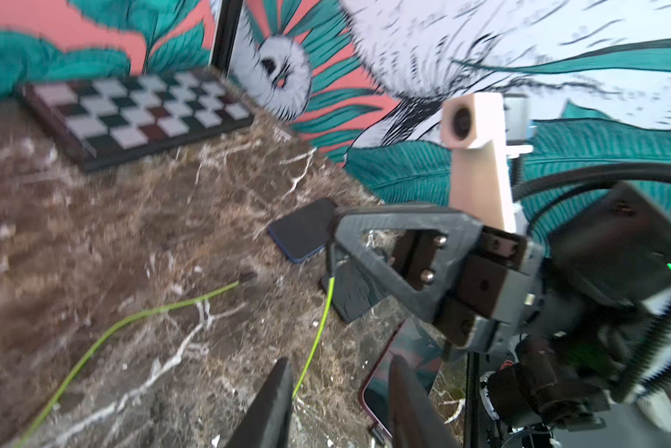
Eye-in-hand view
sideways move needed to align with the black phone at <299, 232>? [m] No need to be exact.
=> 0.06 m left
How much does the wrist need to advance for the fingertips to be even with the black phone at <299, 232>? [m] No need to be exact.
=> 0.32 m
